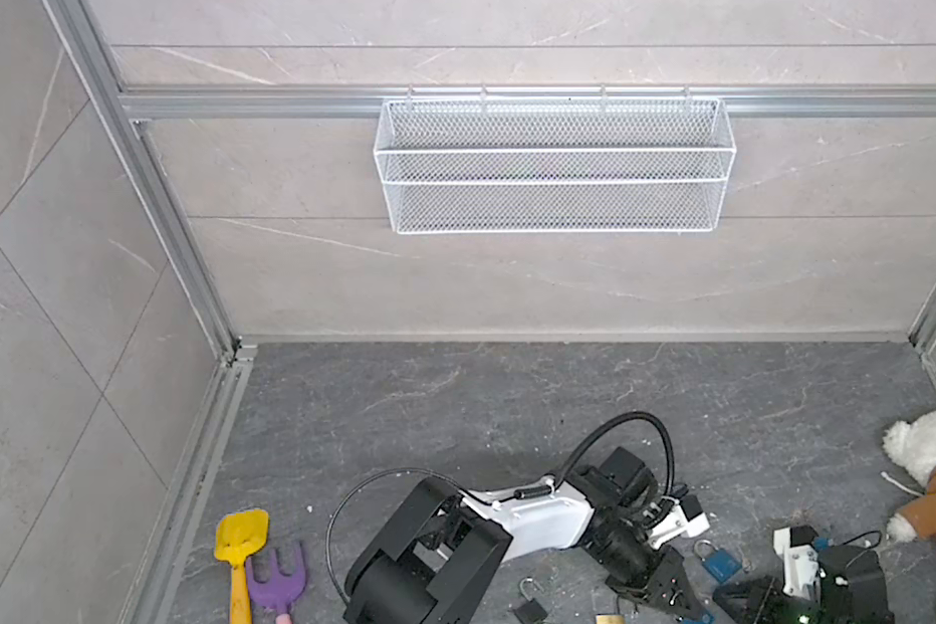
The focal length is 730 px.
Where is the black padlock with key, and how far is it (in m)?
(532, 615), 0.917 m
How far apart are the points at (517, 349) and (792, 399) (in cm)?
45.1
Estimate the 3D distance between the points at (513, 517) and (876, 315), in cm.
88.8
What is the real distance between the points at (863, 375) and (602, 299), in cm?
44.1
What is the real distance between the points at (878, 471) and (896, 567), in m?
0.148
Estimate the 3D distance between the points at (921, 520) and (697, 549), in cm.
29.7
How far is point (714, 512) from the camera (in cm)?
101.9
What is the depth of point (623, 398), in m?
1.161
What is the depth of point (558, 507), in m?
0.710
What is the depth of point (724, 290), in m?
1.200
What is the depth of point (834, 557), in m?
0.768
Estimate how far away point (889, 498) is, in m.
1.043
